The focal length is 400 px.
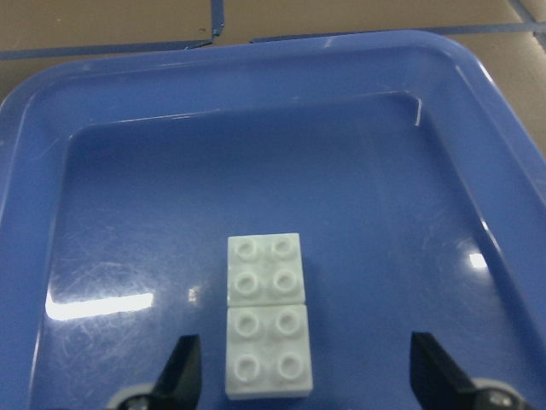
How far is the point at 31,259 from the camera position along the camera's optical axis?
0.18 metres

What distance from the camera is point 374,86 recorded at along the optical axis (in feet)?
0.83

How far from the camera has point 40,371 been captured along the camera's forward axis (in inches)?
6.48

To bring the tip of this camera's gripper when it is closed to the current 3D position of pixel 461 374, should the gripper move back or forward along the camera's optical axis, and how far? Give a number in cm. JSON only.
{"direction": "back", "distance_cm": 4.3}

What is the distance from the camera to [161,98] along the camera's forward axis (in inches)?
9.33

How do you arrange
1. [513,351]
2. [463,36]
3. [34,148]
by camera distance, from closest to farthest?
[513,351] < [34,148] < [463,36]

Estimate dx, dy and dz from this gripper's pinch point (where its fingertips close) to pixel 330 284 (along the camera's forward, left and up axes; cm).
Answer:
(2.7, -1.5, 2.0)

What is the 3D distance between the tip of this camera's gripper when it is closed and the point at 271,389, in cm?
2.2

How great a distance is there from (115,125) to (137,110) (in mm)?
16

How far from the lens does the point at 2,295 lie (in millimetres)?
164

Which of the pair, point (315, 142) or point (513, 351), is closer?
point (513, 351)

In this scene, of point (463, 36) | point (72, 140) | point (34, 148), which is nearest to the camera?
point (34, 148)

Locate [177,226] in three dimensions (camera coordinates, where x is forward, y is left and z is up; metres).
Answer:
(0.203, 0.050, -0.011)

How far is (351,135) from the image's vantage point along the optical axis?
9.35 inches

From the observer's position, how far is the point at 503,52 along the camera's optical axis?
28.4 cm

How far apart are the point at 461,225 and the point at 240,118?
0.14m

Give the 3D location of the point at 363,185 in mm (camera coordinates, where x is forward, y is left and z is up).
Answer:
(218, -48, 11)

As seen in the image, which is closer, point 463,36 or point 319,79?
point 319,79

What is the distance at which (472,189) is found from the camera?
0.21 m

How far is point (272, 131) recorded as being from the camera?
23.9 centimetres

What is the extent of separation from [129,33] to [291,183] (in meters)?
0.18

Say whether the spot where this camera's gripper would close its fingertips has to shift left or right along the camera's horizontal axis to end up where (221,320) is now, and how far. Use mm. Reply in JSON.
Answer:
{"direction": "left", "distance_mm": 36}

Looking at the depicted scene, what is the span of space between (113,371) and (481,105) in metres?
0.22

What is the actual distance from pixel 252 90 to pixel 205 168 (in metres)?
0.06

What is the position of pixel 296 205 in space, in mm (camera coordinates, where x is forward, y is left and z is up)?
(210, -11, 0)

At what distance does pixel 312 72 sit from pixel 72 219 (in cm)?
15.9
